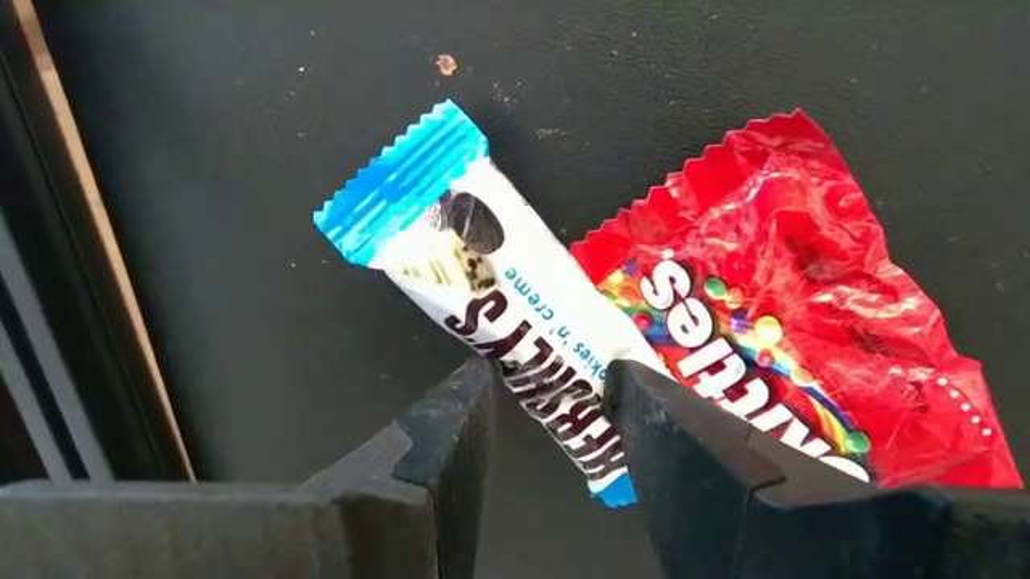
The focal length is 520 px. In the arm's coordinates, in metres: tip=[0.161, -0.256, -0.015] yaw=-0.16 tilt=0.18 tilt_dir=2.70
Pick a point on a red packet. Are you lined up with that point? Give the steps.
Red packet: pixel (773, 306)
Going straight down, the gripper lands at: (566, 384)
Error right in the image ≈ 0.037 m
Error up in the image ≈ 0.021 m
Image right, in the arm's axes = (cos(yaw), sin(yaw)) = (cos(-0.16), sin(-0.16)) = (0.987, -0.159)
Image up, in the arm's axes = (-sin(yaw), cos(yaw)) = (0.159, 0.987)
Move = error right × image right + error up × image up = 0.037 × (0.987, -0.159) + 0.021 × (0.159, 0.987) = (0.040, 0.015) m
Goal = tip + move = (0.161, -0.256) + (0.040, 0.015) = (0.201, -0.241) m
Distance to move = √(0.040² + 0.015²) = 0.043 m
Lined up (within 0.02 m)? 0.043 ≥ 0.02, so no
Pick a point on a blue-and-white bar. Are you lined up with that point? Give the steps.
Blue-and-white bar: pixel (482, 306)
Going straight down, the gripper lands at: (566, 384)
Error right in the image ≈ -0.015 m
Error up in the image ≈ 0.020 m
Image right, in the arm's axes = (cos(yaw), sin(yaw)) = (cos(-0.16), sin(-0.16)) = (0.987, -0.159)
Image up, in the arm's axes = (-sin(yaw), cos(yaw)) = (0.159, 0.987)
Move = error right × image right + error up × image up = -0.015 × (0.987, -0.159) + 0.020 × (0.159, 0.987) = (-0.012, 0.022) m
Goal = tip + move = (0.161, -0.256) + (-0.012, 0.022) = (0.149, -0.234) m
Distance to move = √((-0.012)² + 0.022²) = 0.025 m
Lined up (within 0.02 m)? 0.025 ≥ 0.02, so no
